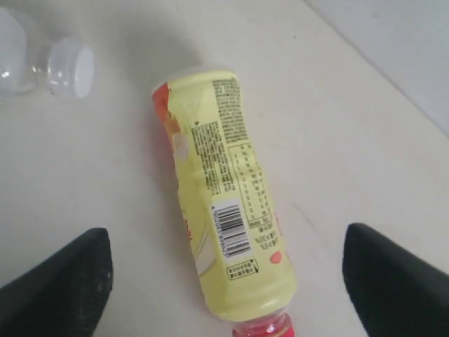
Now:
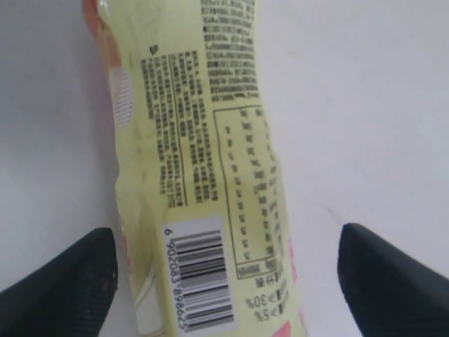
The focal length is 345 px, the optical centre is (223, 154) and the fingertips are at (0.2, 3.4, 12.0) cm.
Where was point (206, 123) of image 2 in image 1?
[225, 153]
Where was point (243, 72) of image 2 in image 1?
[239, 128]
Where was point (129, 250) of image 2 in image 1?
[189, 226]
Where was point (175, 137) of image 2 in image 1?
[211, 162]
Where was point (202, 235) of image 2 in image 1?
[230, 207]
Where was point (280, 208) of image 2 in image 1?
[266, 194]
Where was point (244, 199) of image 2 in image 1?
[248, 188]
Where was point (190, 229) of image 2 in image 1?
[223, 205]
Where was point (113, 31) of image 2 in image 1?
[175, 116]
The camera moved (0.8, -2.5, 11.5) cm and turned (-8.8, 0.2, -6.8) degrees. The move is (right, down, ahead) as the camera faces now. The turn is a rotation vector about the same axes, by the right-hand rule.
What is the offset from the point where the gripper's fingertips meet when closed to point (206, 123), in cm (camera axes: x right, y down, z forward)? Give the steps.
Match in image 1: (225, 153)
Lens distortion: small
Corrected for the turn = (225, 153) rotated by (8.8, -0.2, 6.8) degrees = (227, 100)
Shift in y = 100 − 123 = -23 px
Pixels from centre = 100 − 154 = -54 px
Depth = (focal length × move down − pixels from centre × move ahead) ÷ shift = (345 × (-2.5) − (-54) × 11.5) ÷ (-23) = (-862.5 − (-621)) ÷ (-23) = -241.5 ÷ (-23) = 10.5 cm
Right of the camera = (x − centre x) × depth ÷ focal length = (206 − 223) × 10.5 ÷ 345 = -0.5 cm
Down from the camera = (y − centre y) × depth ÷ focal length = (123 − 154) × 10.5 ÷ 345 = -0.9 cm
From the fingertips = (right, down, depth) − fingertips = (-0.5, -0.9, 10.5) − (0.2, 3.4, 12.0) = (-0.7, -4.3, -1.5) cm
Is that point where the fingertips would close? no
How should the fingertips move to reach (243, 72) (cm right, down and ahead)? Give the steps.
Match in image 1: (239, 128)
Lens distortion: small
Corrected for the turn = (239, 128) rotated by (8.8, -0.2, 6.8) degrees = (244, 76)
Shift in y = 76 − 72 = 4 px, too small to triangulate
Depth by eye ≈ 11.7 cm
Right of the camera = (x − centre x) × depth ÷ focal length = (243 − 223) × 11.7 ÷ 345 = 0.7 cm
Down from the camera = (y − centre y) × depth ÷ focal length = (72 − 154) × 11.7 ÷ 345 = -2.8 cm
From the fingertips = (right, down, depth) − fingertips = (0.7, -2.8, 11.7) − (0.2, 3.4, 12.0) = (0.5, -6.2, -0.3) cm
Is that point where the fingertips would close? no
